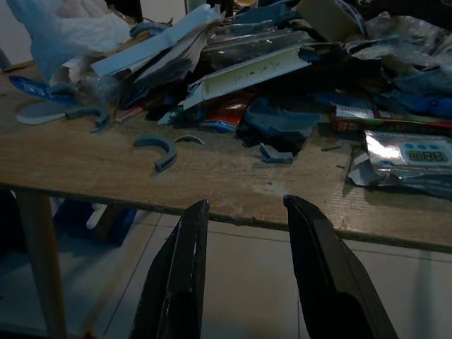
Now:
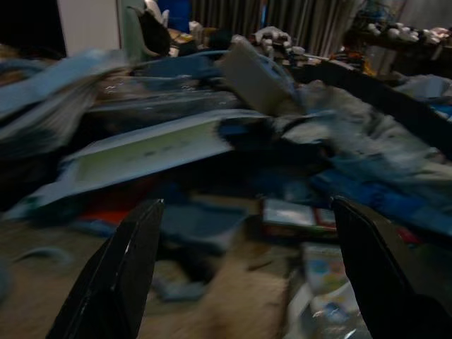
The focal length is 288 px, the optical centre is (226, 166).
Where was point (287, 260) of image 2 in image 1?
[351, 146]
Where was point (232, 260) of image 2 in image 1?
[310, 145]
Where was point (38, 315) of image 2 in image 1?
[195, 164]
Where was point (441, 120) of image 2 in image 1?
out of view
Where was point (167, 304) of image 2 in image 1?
[270, 162]
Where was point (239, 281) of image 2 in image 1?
[317, 154]
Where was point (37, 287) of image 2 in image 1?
[190, 153]
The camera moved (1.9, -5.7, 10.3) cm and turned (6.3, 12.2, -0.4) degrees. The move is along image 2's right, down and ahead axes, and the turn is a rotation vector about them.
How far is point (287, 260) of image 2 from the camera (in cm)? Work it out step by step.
Match in image 1: (351, 146)
Lens distortion: small
Without the rotation = (351, 146) rotated by (-6.3, -12.2, 0.4) degrees = (283, 179)
Disparity in y = 179 - 260 = -81 px
Pixels from centre = 179 - 166 = 13 px
Depth = (focal length · move down - pixels from centre · move ahead) / disparity = (288 · (-5.7) - 13 · 10.3) / (-81) = (-1641.6 - 133.9) / (-81) = -1775.5 / (-81) = 21.9 cm
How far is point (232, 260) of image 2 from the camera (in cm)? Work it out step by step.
Match in image 1: (310, 145)
Lens distortion: small
Without the rotation = (310, 145) rotated by (-6.3, -12.2, 0.4) degrees = (246, 177)
Disparity in y = 177 - 260 = -83 px
Pixels from centre = 177 - 166 = 11 px
Depth = (focal length · move down - pixels from centre · move ahead) / disparity = (288 · (-5.7) - 11 · 10.3) / (-83) = (-1641.6 - 113.3) / (-83) = -1754.9 / (-83) = 21.1 cm
